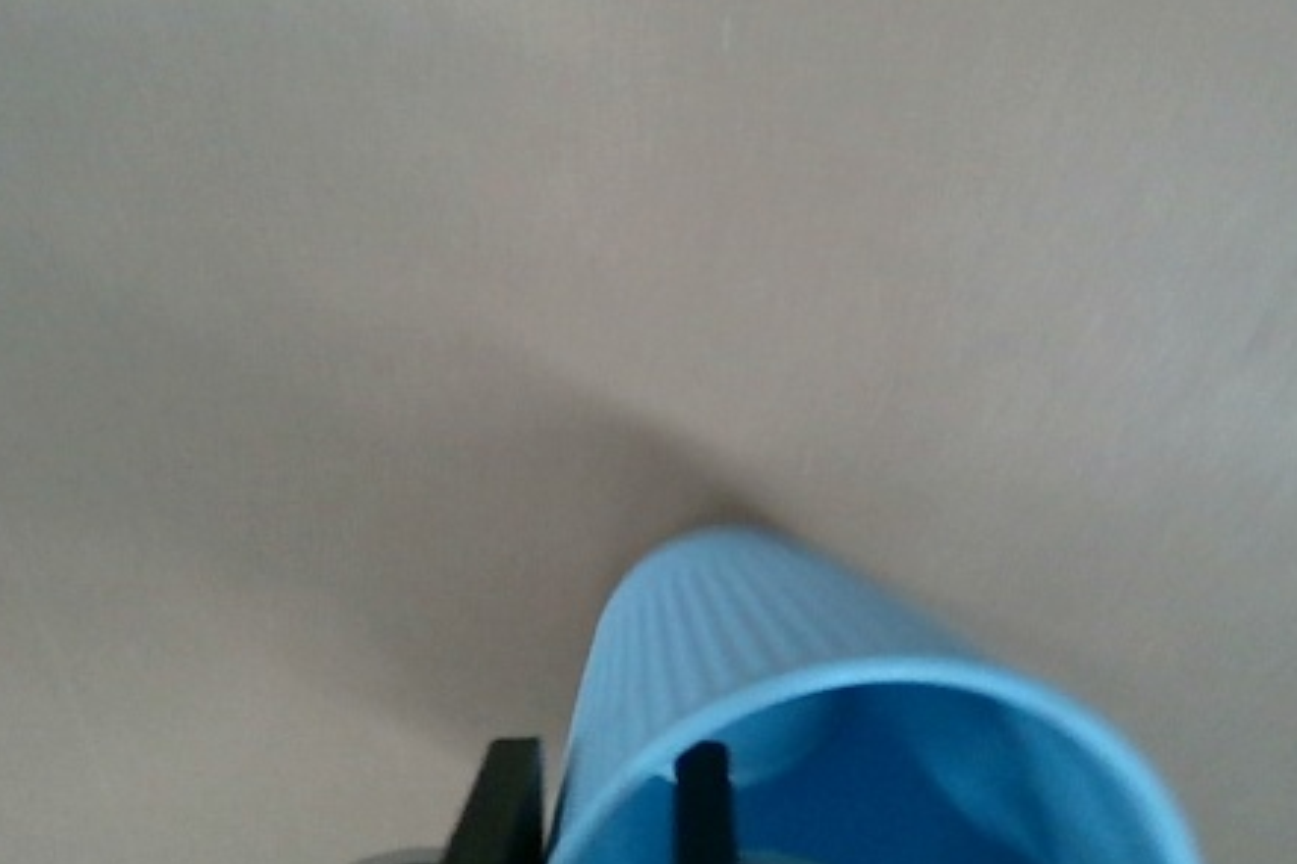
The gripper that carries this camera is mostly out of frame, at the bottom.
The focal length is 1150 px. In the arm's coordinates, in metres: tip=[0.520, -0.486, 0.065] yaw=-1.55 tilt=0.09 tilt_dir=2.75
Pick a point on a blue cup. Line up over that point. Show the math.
Blue cup: pixel (897, 762)
Where the gripper would land: (604, 850)
Offset right in the picture ≈ 0.052 m
Offset up in the picture ≈ -0.016 m (measured in the arm's xy plane; from this camera angle, the point appears above the landing spot)
Picture right, in the arm's axes = (cos(yaw), sin(yaw)) = (cos(-1.55), sin(-1.55)) = (0.021, -1.000)
Picture up, in the arm's axes = (-sin(yaw), cos(yaw)) = (1.000, 0.021)
Move = offset right × picture right + offset up × picture up = 0.052 × (0.021, -1.000) + (-0.016) × (1.000, 0.021) = (-0.015, -0.052) m
New position = tip + move = (0.520, -0.486) + (-0.015, -0.052) = (0.505, -0.538) m
Length of the move = √((-0.015)² + (-0.052)²) = 0.054 m
Lined up to begin with (within 0.02 m)? 0.054 ≥ 0.02, so no
